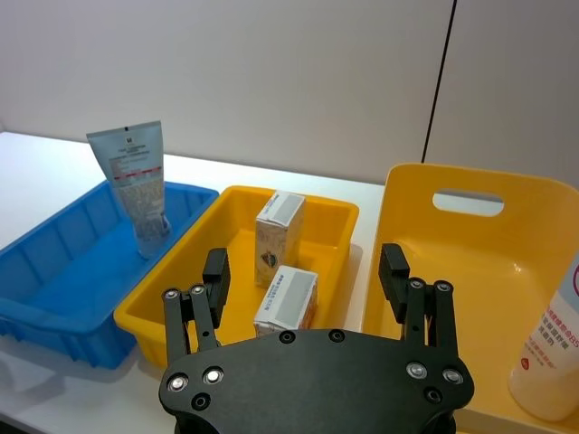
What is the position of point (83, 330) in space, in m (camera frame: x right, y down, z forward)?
(-0.171, 0.095, 0.290)

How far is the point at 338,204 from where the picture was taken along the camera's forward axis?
1.392 feet

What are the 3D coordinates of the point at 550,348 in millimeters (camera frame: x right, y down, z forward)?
(186, 95, 252)

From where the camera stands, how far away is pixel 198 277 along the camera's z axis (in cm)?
41.1

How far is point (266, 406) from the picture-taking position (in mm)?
102

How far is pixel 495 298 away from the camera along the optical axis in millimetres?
378

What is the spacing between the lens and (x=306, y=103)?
557mm

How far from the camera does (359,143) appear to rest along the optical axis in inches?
22.13

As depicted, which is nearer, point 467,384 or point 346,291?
point 467,384

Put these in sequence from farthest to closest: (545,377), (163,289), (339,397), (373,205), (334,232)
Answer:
(373,205), (334,232), (163,289), (545,377), (339,397)

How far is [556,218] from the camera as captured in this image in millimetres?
365

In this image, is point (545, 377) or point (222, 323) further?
point (222, 323)

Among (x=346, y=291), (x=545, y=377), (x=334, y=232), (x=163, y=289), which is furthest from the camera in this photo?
(x=334, y=232)

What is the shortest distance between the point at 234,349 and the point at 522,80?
494 millimetres

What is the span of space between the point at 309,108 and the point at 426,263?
0.293 m

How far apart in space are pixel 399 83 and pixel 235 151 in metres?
0.307

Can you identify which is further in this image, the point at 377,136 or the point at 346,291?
the point at 377,136

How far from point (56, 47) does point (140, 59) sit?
18.8 cm

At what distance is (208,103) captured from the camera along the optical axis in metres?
0.616

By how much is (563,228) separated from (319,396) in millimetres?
369

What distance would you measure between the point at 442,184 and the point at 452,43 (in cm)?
19.1

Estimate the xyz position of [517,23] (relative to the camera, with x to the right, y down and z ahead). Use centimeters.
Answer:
(26.7, -22.5, 41.4)

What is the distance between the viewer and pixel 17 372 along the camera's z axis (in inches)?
13.21
